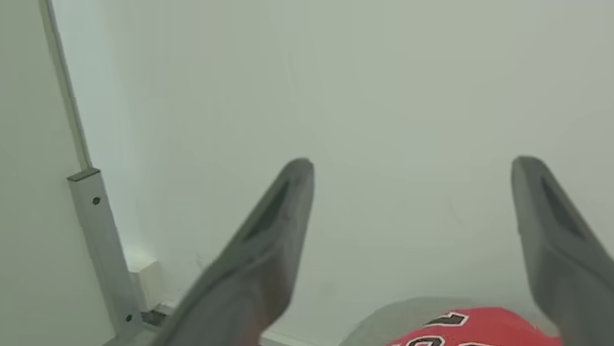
camera-nearest of pixel [216, 183] and pixel [550, 23] ... pixel [550, 23]
pixel [474, 187] → pixel [92, 146] length (centimetres) ... 71.9
extra camera distance pixel [407, 296] compared to pixel [550, 190] (centimetres) ... 60.4
pixel [92, 146]/pixel [474, 187] closer to camera ... pixel [474, 187]
depth of pixel [515, 114] (centimetres) ... 53.0
